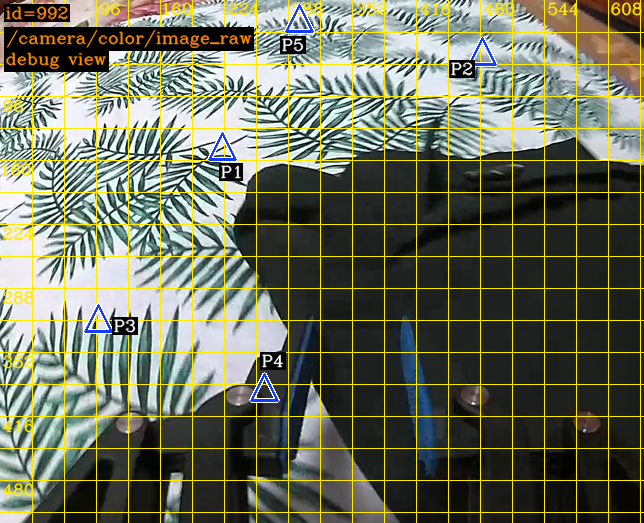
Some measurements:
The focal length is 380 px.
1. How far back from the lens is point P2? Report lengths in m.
Estimated at 0.366 metres.
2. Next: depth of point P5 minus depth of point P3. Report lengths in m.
The gap is 0.259 metres.
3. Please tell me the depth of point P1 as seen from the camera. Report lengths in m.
Close to 0.269 metres.
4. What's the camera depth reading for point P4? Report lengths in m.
Roughly 0.089 metres from the viewpoint.
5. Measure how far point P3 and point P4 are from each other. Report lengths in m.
Approximately 0.144 metres.
